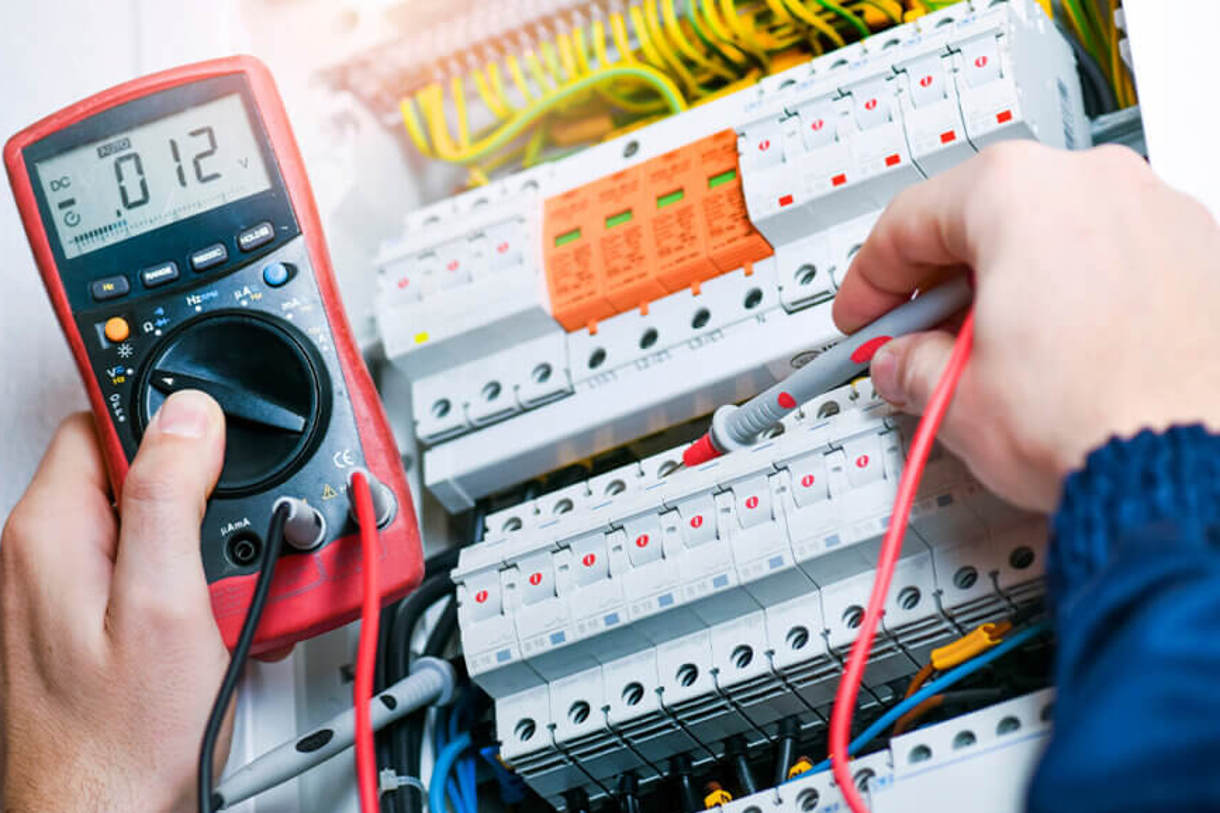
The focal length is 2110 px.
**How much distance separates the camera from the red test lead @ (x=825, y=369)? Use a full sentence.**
The red test lead @ (x=825, y=369) appears at a camera distance of 23.8 in.

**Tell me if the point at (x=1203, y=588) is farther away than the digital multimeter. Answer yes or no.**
No

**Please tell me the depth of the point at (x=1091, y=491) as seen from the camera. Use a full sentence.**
The z-distance from the camera to the point at (x=1091, y=491) is 18.9 in.

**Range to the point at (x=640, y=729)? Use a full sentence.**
The point at (x=640, y=729) appears at a camera distance of 25.2 in.

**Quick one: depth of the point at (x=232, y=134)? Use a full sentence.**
The distance between the camera and the point at (x=232, y=134) comes out to 26.6 in.

